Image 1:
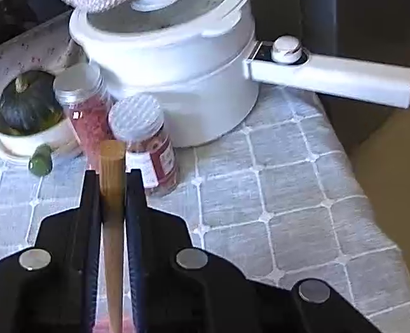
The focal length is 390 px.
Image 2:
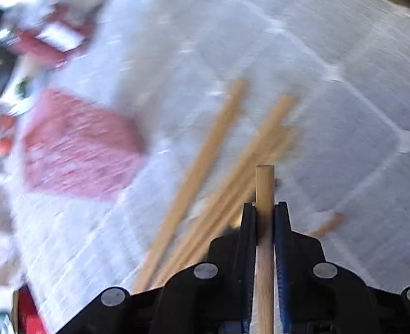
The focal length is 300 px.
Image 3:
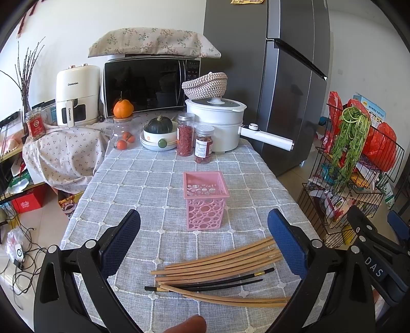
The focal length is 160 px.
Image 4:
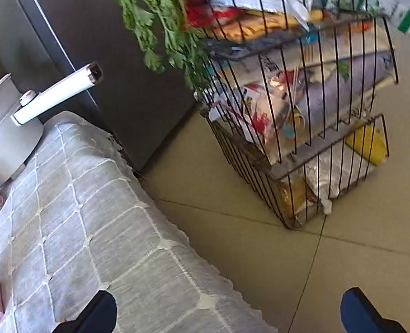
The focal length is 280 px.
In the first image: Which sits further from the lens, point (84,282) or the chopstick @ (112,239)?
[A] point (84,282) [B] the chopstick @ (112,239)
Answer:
B
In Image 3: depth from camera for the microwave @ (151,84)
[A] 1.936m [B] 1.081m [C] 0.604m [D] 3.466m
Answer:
C
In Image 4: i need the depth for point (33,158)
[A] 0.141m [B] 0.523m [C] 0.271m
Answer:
B
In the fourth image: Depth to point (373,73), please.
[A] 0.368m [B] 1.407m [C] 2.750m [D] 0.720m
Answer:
A
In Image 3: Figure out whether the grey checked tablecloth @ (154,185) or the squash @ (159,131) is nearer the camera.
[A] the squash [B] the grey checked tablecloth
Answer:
B
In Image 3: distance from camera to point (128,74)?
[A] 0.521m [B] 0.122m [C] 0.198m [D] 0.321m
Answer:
A
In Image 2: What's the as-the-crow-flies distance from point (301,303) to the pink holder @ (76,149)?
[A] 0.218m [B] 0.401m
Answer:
A
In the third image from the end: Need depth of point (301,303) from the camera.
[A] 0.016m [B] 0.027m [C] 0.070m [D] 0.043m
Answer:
C
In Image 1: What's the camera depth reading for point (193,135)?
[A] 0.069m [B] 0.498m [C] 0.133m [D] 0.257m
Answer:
B
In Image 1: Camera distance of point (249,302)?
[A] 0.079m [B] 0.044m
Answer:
A
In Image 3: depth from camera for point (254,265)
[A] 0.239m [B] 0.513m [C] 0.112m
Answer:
A
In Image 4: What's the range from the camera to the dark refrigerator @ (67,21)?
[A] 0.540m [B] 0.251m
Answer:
A
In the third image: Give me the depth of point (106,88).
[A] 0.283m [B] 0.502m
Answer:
B
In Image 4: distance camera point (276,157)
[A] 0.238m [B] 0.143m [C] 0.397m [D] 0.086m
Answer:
C
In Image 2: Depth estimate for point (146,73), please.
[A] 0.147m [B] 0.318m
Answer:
B
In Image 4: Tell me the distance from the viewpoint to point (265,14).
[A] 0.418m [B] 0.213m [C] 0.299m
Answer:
C
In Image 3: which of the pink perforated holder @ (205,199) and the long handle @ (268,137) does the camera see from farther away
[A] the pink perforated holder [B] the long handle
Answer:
B
